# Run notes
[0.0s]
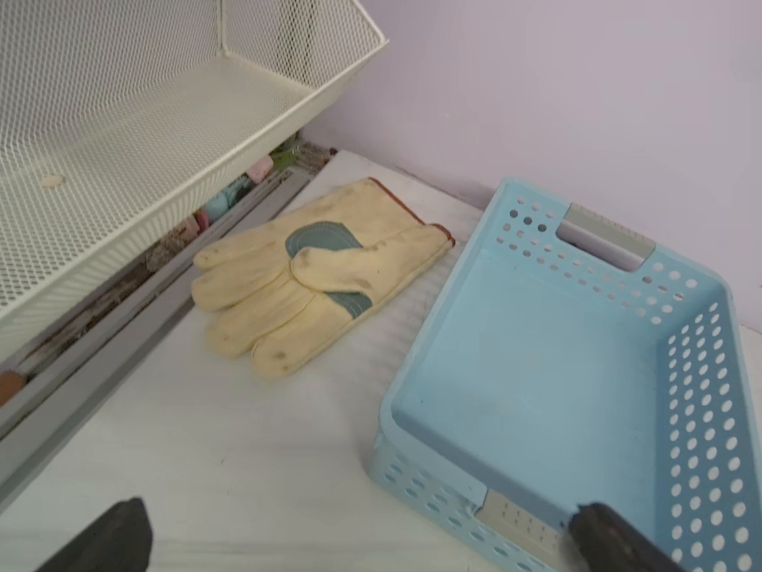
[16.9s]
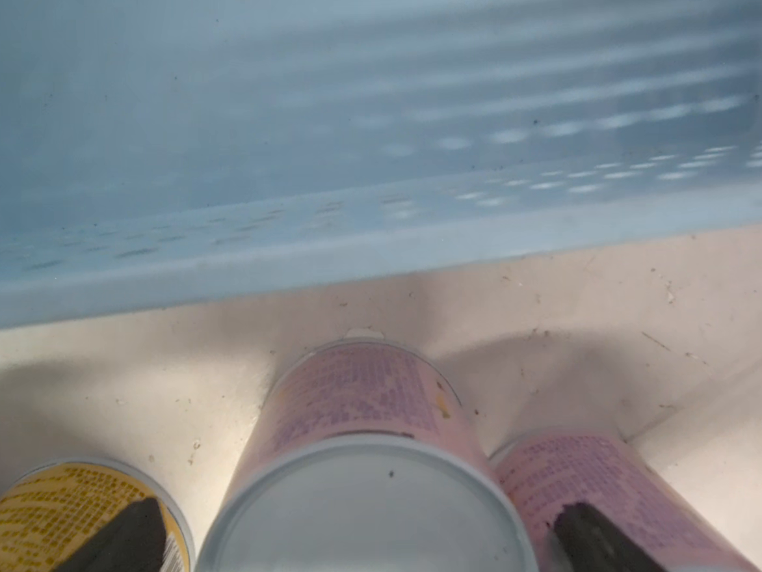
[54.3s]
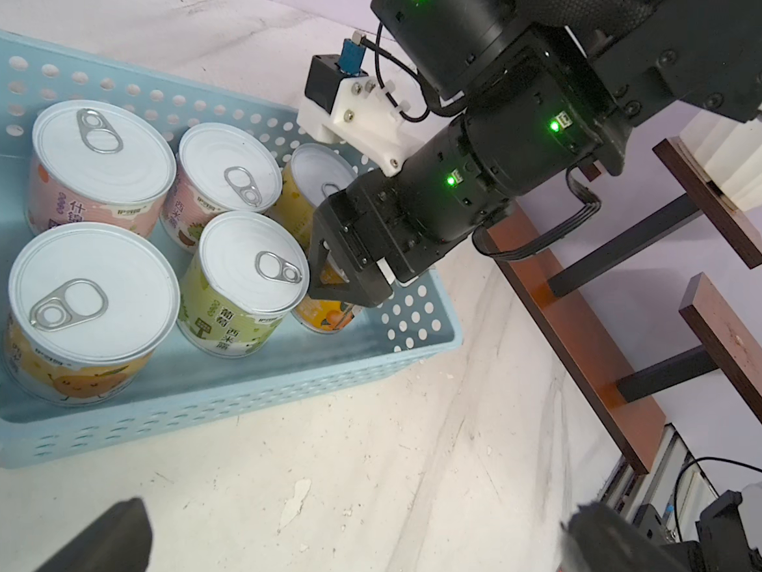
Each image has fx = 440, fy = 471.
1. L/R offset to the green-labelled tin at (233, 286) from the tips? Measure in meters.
left: 0.080
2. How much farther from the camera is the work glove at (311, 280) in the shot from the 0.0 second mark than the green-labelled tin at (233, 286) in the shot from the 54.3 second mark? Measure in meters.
0.105
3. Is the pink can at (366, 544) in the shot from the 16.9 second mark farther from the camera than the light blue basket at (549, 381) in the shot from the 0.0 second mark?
no
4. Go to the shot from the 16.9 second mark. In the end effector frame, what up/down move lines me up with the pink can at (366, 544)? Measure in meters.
down: 0.001
